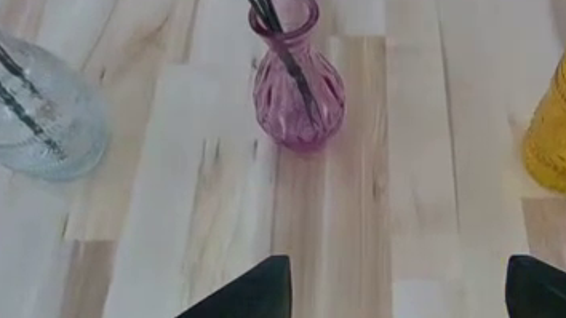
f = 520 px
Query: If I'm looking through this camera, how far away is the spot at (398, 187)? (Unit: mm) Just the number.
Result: 347
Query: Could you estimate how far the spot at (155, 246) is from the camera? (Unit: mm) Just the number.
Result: 348
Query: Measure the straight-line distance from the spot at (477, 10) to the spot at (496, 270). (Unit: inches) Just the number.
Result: 8.9
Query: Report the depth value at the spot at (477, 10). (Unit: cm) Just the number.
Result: 42.1
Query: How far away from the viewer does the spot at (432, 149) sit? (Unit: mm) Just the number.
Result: 358
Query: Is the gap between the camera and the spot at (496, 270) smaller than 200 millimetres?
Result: No.
